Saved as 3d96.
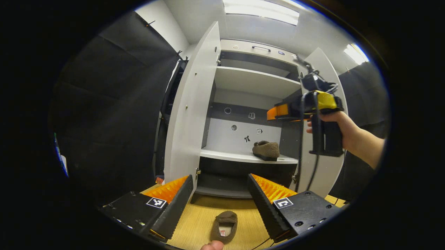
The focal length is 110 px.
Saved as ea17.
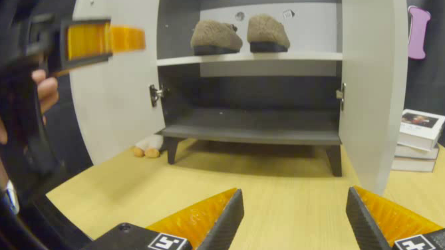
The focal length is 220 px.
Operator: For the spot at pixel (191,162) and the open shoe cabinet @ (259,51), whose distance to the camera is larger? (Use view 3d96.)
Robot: the open shoe cabinet @ (259,51)
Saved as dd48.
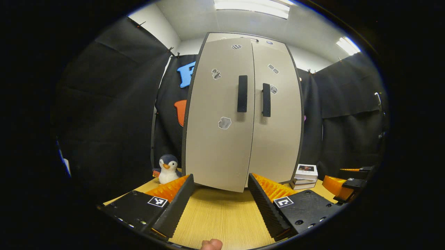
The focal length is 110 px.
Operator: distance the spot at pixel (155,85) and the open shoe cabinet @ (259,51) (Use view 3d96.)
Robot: 0.967 m
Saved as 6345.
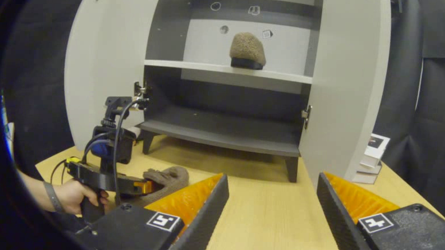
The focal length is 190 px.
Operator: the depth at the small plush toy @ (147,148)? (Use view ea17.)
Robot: 0.700 m
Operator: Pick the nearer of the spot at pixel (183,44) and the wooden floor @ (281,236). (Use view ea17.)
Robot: the wooden floor @ (281,236)
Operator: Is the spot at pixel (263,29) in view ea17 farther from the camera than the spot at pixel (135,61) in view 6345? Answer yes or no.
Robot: no
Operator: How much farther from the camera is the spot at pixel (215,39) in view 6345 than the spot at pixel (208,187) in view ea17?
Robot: 0.149 m
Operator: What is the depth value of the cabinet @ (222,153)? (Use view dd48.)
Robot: 0.410 m
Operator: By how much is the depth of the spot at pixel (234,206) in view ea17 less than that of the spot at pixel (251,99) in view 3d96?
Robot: 0.572 m
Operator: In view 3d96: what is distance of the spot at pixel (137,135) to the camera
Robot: 0.769 m
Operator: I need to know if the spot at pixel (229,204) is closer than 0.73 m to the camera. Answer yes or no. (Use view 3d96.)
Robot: yes
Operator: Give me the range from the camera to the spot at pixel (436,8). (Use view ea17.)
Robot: 0.439 m
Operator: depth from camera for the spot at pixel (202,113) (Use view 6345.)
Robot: 0.674 m
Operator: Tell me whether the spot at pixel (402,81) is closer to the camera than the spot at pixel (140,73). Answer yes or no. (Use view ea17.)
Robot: yes
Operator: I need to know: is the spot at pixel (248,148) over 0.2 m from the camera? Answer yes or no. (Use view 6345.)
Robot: yes
